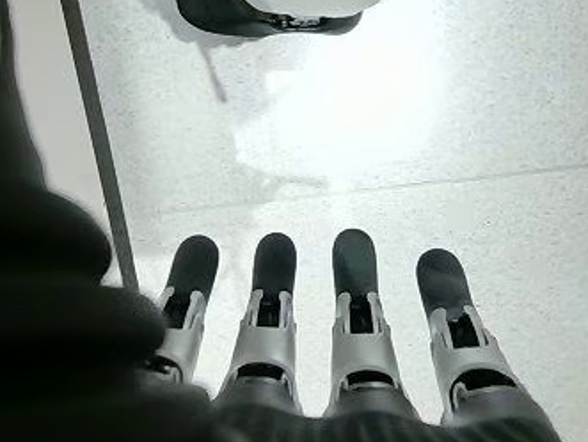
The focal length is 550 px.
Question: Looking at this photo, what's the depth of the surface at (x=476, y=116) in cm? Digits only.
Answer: 56.7

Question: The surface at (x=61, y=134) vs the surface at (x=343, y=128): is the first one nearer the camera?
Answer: Yes

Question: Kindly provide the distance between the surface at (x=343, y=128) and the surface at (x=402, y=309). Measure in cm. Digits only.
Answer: 21.9

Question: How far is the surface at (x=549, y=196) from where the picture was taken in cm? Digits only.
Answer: 59.9

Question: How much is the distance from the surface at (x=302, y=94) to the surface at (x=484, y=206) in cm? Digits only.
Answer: 22.9

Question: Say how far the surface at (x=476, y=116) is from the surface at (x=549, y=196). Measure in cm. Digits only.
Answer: 11.9

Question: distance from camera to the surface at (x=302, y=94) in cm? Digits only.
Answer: 55.7

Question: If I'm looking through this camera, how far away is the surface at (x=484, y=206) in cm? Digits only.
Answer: 60.3

